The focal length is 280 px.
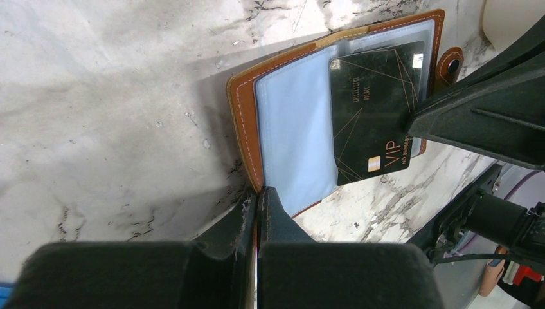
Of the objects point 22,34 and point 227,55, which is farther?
point 227,55

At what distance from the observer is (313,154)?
157 millimetres

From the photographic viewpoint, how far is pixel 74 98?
0.09 metres

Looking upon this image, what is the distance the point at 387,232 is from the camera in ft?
0.95

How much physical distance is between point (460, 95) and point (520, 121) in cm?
3.5

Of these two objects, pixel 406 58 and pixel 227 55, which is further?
pixel 406 58

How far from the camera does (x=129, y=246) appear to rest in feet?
0.11

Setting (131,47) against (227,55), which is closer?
(131,47)

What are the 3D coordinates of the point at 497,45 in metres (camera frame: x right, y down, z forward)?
(0.213, -0.107, 0.263)

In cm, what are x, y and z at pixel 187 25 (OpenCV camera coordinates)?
(-3.4, -5.1, 10.7)

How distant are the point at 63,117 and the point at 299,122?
97mm

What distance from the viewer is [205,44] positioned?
0.11 m

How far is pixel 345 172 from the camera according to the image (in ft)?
0.59

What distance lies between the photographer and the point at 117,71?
9.9 centimetres

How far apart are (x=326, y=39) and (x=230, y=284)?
0.413 feet

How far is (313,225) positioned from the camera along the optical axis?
0.674 feet

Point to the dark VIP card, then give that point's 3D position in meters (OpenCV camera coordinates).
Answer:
(373, 116), at (0.058, -0.025, 0.166)

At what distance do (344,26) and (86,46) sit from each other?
126 mm
